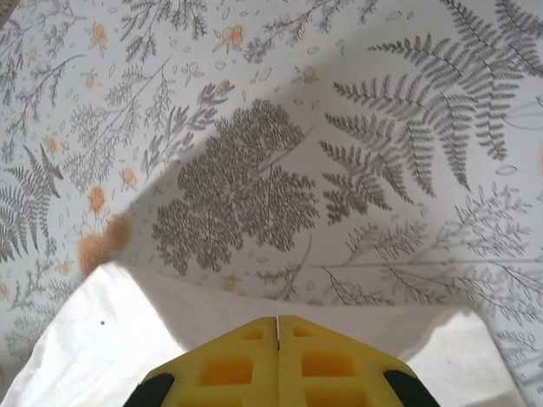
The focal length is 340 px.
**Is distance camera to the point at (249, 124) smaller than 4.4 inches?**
Nope.

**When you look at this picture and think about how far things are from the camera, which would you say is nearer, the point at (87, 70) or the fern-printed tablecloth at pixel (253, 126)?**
The fern-printed tablecloth at pixel (253, 126).

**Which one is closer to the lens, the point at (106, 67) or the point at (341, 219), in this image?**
The point at (341, 219).

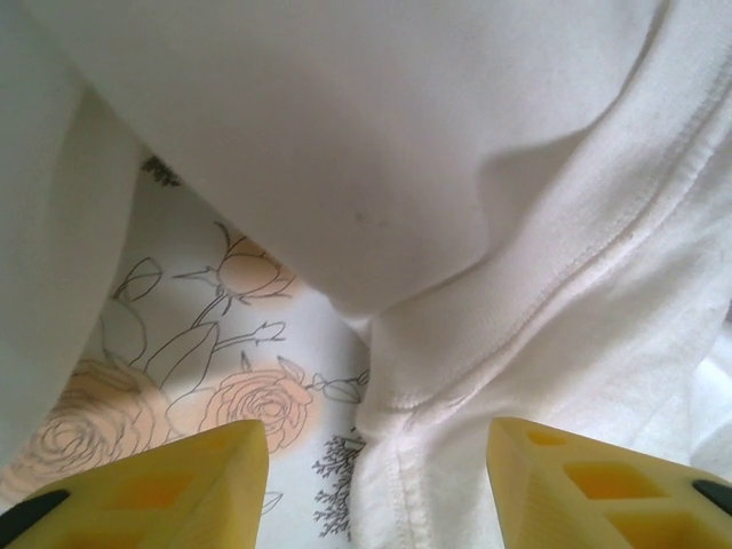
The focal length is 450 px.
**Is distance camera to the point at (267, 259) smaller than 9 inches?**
Yep.

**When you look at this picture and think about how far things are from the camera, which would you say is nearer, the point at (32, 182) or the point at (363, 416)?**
The point at (32, 182).

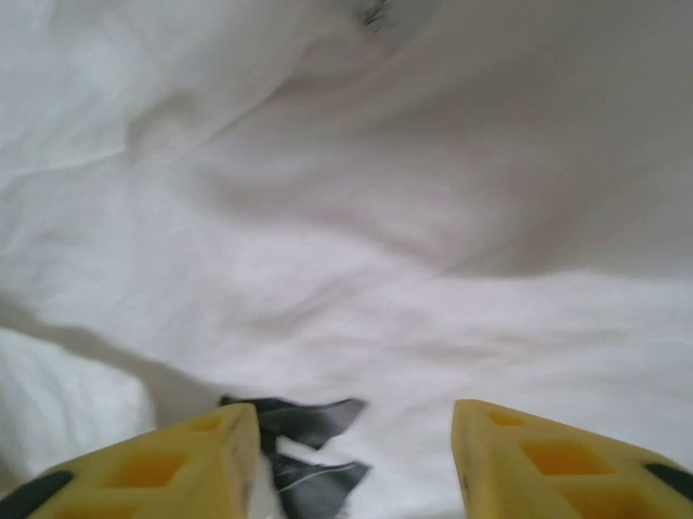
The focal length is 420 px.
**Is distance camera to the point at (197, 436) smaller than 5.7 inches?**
Yep.

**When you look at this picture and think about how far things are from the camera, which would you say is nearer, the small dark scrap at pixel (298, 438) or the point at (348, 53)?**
The point at (348, 53).

